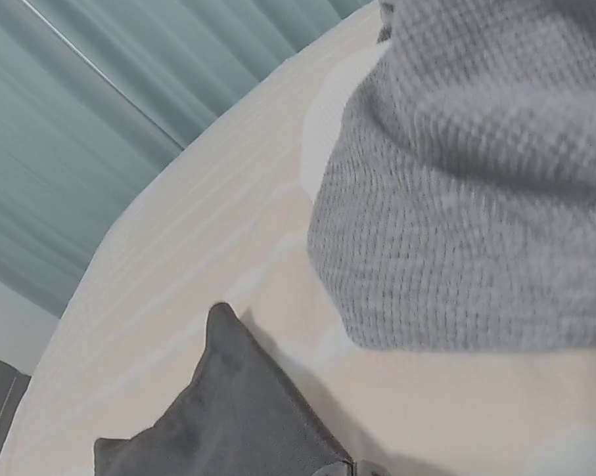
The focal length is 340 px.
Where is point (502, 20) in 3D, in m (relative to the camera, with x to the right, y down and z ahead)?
(0.049, -0.058, 0.071)

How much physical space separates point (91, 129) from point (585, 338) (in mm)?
1723

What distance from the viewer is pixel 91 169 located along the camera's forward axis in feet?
4.939

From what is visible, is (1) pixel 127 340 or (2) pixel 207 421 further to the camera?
(1) pixel 127 340

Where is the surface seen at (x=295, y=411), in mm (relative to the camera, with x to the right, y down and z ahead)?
(-2, 59, 106)

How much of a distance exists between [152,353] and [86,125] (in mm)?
1520

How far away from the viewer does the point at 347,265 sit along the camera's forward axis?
0.119 meters

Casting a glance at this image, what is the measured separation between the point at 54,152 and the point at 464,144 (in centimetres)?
186.2

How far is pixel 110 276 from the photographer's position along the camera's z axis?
562mm

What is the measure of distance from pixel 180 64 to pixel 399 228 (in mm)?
1384

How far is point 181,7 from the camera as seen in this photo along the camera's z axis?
3.601 feet

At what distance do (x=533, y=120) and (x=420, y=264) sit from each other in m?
0.049

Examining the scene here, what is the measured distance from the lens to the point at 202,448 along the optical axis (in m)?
0.133

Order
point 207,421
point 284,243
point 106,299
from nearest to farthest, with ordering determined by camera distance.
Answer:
point 207,421, point 284,243, point 106,299

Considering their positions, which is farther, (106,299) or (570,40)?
(106,299)

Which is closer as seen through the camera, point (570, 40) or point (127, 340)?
point (570, 40)

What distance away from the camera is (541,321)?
6.5 centimetres

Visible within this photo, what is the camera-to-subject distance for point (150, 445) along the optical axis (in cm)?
14.9

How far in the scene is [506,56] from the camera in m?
0.072

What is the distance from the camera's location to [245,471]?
10.6 centimetres

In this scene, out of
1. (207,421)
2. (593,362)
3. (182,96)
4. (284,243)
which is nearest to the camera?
(593,362)

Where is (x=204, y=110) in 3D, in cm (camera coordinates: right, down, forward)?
(-37.5, -50.7, 132.6)

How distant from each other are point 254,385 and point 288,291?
5.5cm
